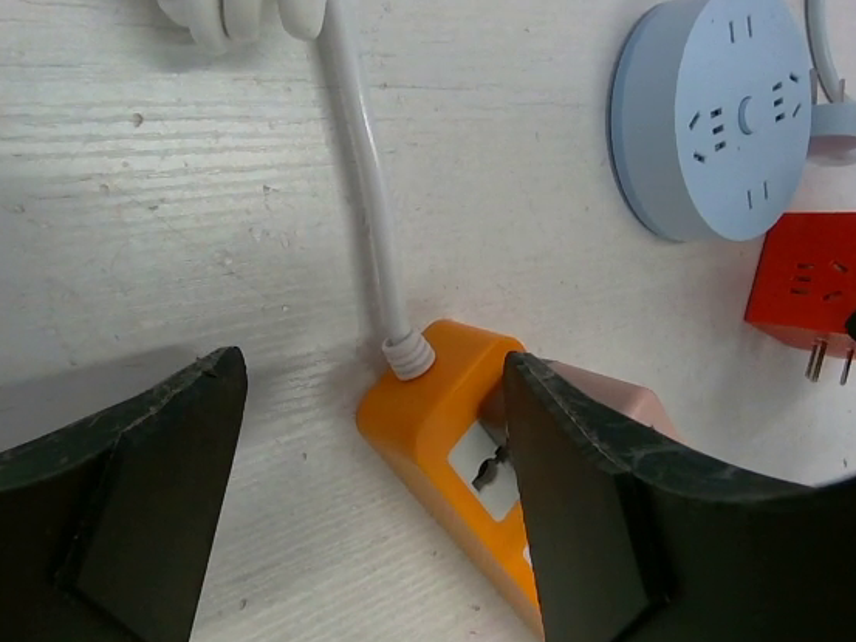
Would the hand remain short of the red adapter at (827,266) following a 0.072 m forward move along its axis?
Yes.

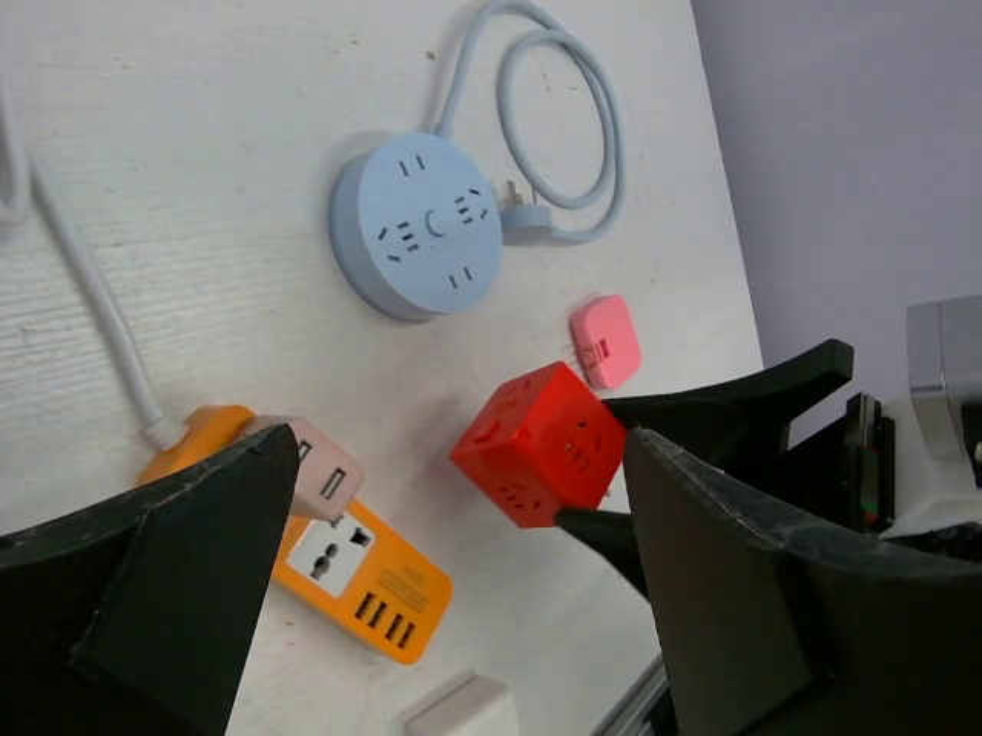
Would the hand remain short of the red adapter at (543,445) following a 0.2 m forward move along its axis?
No.

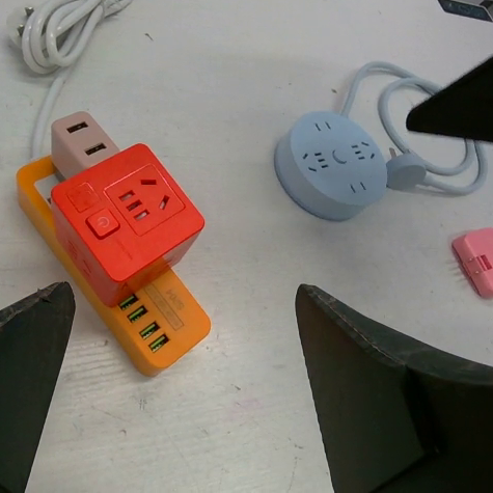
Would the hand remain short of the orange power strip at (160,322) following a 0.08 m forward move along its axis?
No.

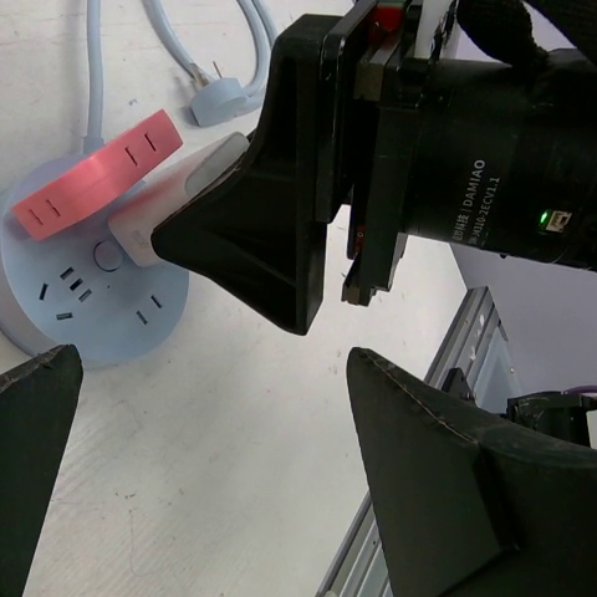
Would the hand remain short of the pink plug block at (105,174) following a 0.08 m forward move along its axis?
No.

